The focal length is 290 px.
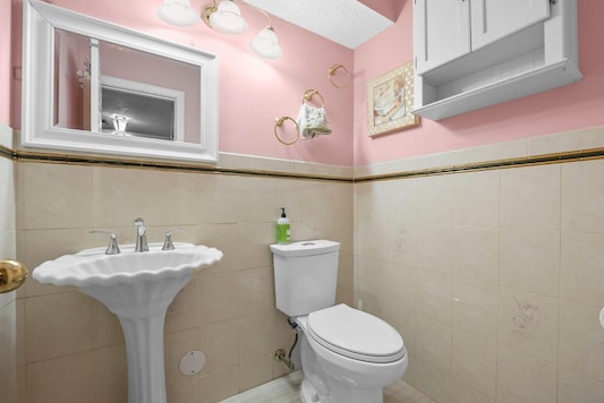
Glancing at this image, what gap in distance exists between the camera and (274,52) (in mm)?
1564

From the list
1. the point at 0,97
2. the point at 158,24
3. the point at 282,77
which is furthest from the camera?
the point at 282,77

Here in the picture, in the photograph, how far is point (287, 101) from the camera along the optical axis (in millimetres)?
1703

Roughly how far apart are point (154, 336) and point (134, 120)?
895 mm

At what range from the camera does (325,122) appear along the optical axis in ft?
5.46

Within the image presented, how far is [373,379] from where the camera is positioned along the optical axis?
1.06 metres

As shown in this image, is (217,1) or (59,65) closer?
(59,65)

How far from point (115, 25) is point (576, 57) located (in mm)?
1758

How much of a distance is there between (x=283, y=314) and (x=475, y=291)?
0.99m

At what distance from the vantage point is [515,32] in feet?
3.32

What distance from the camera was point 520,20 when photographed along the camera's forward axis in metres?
0.99

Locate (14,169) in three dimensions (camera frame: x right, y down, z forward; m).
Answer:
(-1.03, -0.12, 1.09)

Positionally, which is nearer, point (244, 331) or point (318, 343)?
point (318, 343)

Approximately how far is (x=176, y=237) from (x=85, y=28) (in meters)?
0.92

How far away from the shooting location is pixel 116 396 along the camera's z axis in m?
1.26

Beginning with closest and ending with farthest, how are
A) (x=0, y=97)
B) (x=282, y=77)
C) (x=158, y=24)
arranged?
(x=0, y=97)
(x=158, y=24)
(x=282, y=77)

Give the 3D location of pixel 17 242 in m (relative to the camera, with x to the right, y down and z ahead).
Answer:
(-1.02, 0.15, 1.09)

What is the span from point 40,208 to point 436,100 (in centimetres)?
178

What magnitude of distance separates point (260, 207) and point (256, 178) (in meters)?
0.16

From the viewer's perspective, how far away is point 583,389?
3.22ft

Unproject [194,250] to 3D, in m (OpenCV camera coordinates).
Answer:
(-0.44, 0.21, 1.22)

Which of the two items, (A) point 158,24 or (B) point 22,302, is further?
(A) point 158,24

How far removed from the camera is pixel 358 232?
1.91 metres
